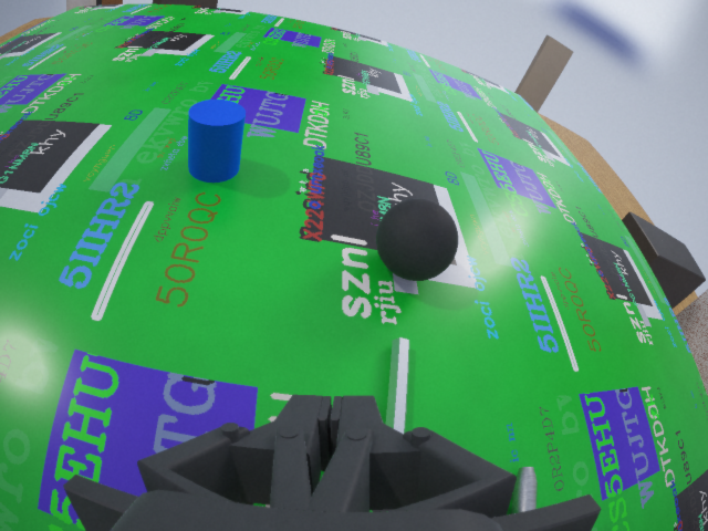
Does the ball at (417,239) sit beyond the 7.2 cm mark from the camera?
A. Yes
B. No
A. Yes

How far is the ball at (417,239) located from the plug at (524,490)?
A. 6.1 cm
B. 11.6 cm
B. 11.6 cm

depth check: the cylinder at (215,139) beyond the plug at (524,490)?
A. No
B. Yes
B. Yes

From the camera, how far is the surface at (43,294)?
A. 5.2 cm
B. 10.7 cm
B. 10.7 cm

From this vantage point, how far off is the surface at (313,138)?
A. 16.5 cm
B. 33.3 cm
C. 47.2 cm
D. 23.4 cm
D. 23.4 cm

At what distance from the camera does the surface at (48,329) appear?
A. 14.8 cm
B. 6.8 cm
C. 21.7 cm
D. 10.0 cm
D. 10.0 cm

